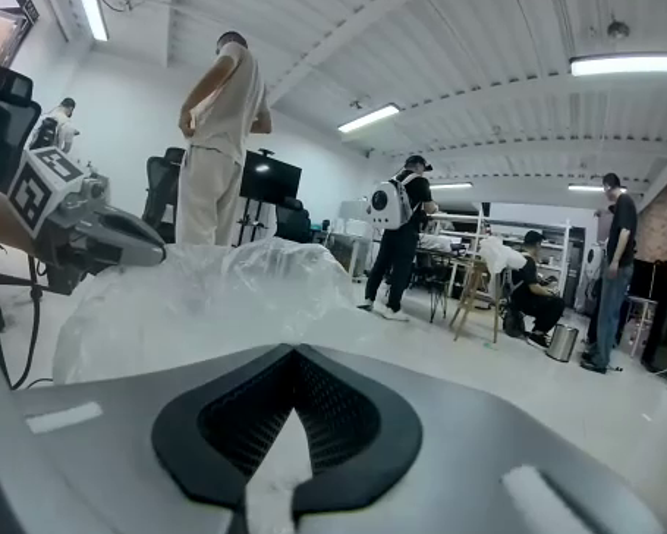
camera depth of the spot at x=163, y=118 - 2.15 m
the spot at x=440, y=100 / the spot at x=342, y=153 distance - 2.15 m
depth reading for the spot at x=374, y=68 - 2.18 m
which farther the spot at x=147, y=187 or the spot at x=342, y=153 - the spot at x=342, y=153
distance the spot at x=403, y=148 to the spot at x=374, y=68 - 2.22 m
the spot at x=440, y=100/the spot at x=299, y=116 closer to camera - the spot at x=440, y=100
